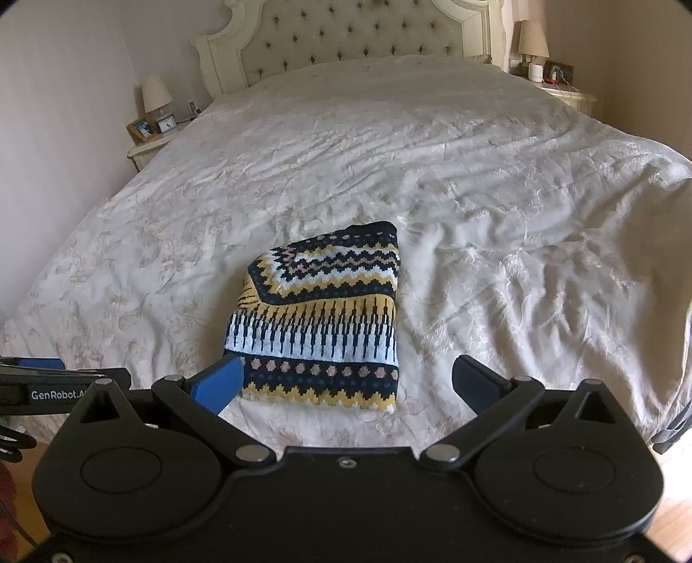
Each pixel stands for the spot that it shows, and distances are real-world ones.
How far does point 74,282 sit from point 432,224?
2.559 feet

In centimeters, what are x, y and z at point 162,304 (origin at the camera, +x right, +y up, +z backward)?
(-31.3, -3.4, -47.2)

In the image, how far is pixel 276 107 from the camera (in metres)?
1.206

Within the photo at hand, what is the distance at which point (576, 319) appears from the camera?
13.28 inches

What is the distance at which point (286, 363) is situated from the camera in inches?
13.56

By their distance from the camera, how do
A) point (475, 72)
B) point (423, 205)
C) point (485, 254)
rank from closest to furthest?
point (485, 254)
point (423, 205)
point (475, 72)

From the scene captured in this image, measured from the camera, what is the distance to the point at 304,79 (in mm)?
1387

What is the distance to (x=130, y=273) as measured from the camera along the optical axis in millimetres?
538

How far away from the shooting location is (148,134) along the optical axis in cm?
159.6

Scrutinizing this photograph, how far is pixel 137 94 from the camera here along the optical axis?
1.542 m

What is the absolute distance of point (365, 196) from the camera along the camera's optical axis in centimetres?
60.8

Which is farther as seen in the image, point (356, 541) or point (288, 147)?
point (288, 147)

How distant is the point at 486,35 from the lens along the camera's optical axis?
134.5cm

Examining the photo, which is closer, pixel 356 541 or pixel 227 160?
pixel 356 541

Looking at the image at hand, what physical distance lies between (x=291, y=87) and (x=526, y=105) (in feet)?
3.554

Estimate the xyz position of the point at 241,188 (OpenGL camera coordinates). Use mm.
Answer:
(-253, 223, -700)

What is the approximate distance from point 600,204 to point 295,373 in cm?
57.9

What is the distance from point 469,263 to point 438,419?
226 millimetres

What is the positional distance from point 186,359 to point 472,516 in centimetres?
42.1

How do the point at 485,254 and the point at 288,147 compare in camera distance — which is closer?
the point at 485,254

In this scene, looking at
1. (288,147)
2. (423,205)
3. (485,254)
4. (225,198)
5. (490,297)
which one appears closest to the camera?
(490,297)

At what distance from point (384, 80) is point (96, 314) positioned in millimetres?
1385

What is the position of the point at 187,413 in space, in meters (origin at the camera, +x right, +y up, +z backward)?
(-0.040, -0.032, -0.067)
